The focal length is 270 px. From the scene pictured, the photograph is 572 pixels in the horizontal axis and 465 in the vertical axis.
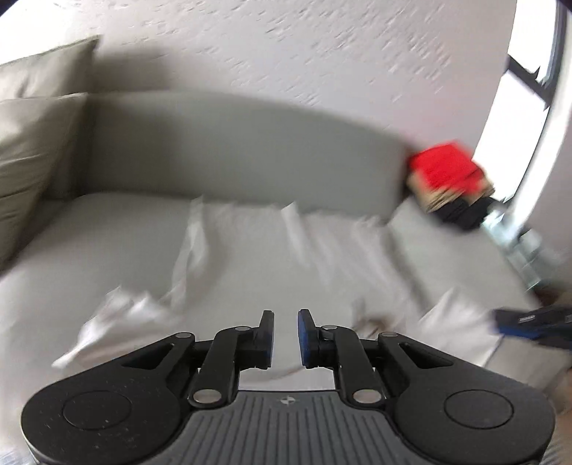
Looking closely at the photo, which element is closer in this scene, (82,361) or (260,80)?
(82,361)

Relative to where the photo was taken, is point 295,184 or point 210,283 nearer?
point 210,283

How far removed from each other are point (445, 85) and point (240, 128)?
0.63 m

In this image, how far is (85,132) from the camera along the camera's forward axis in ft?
1.72

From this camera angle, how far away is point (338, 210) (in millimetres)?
673

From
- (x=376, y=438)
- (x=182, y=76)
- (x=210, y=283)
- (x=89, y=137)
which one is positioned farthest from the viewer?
(x=182, y=76)

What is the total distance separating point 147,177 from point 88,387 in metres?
0.68

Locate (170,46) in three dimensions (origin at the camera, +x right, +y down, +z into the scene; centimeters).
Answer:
(-33.5, -54.7, 60.6)

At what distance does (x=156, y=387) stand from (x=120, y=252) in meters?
0.42

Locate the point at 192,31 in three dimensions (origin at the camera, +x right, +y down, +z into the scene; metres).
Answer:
(-0.265, -0.577, 0.587)

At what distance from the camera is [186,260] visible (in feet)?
1.38

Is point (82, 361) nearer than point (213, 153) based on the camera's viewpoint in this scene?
Yes

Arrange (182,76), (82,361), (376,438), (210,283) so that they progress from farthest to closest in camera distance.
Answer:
(182,76) → (210,283) → (82,361) → (376,438)

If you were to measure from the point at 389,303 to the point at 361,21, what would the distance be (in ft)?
2.37

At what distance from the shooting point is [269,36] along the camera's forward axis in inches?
23.85

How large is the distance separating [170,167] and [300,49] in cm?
47.0

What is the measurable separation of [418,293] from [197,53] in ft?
2.69

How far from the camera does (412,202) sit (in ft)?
2.33

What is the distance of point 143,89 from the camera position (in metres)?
0.67

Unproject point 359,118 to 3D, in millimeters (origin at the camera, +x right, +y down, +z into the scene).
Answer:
(214, -337, 732)

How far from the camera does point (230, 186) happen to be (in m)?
0.66

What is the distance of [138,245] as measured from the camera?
0.43 meters

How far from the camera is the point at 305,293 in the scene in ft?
1.36
